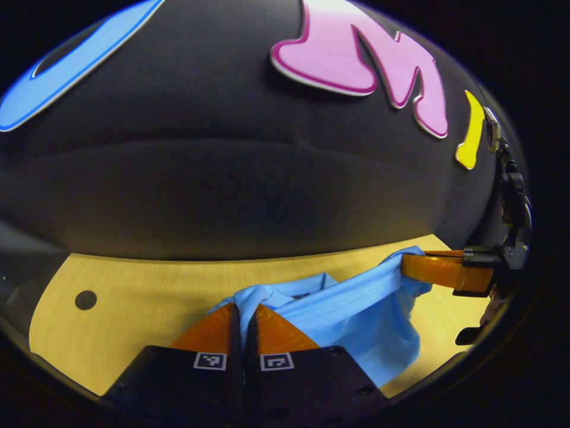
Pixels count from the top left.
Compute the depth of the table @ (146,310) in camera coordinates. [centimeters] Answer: 19 cm
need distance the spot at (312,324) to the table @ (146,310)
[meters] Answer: 0.23 m
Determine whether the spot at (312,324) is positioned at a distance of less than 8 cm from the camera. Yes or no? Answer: no
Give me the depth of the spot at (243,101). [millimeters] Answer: 125 mm
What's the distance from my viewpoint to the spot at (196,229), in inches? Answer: 9 in
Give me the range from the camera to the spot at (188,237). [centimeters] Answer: 23 cm
